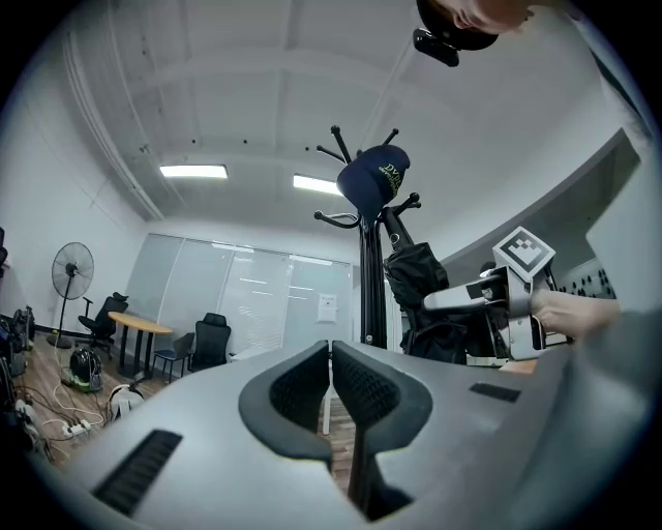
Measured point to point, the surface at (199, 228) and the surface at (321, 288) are 277 centimeters apart.
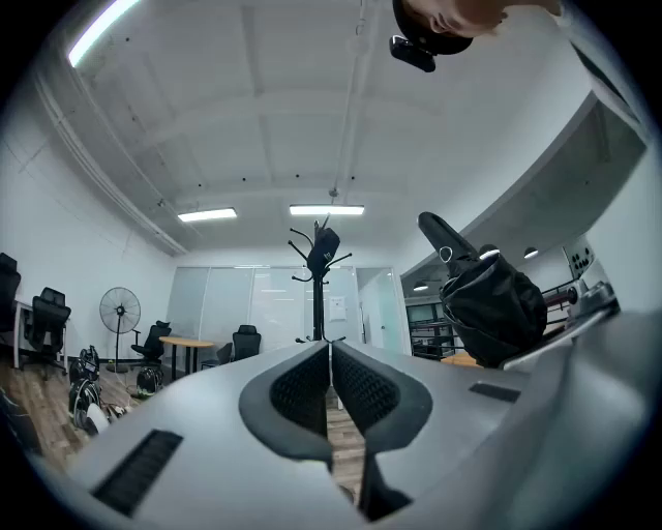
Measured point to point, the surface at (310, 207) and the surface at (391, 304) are 275 centimeters apart.
